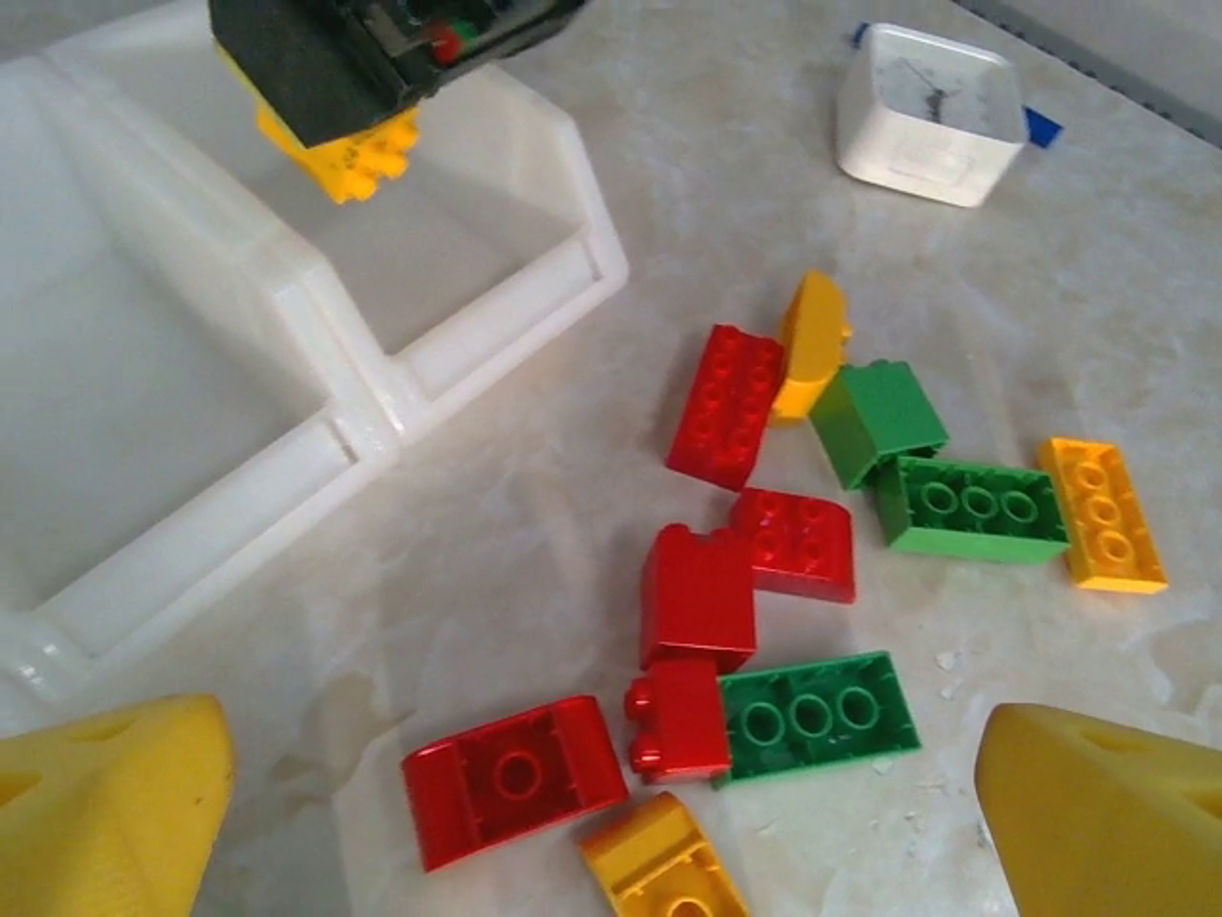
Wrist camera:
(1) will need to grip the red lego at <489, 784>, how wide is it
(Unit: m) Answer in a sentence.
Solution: The span of the red lego at <489, 784> from edge to edge is 0.031 m.
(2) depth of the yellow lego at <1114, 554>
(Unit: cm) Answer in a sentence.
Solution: Measured from the camera, the yellow lego at <1114, 554> is 29.4 cm away.
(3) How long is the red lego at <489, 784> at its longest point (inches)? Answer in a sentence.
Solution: Taking its longest dimension, the red lego at <489, 784> measures about 2.4 in.
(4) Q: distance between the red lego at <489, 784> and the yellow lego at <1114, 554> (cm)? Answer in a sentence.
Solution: The vector from the red lego at <489, 784> to the yellow lego at <1114, 554> has a length of 25.5 cm.
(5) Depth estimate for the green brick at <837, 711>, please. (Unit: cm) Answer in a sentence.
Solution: Seen from the camera, the green brick at <837, 711> lies at a depth of 23.4 cm.
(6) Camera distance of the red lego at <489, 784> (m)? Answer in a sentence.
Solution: Looking through the camera, the red lego at <489, 784> is about 0.213 m away.
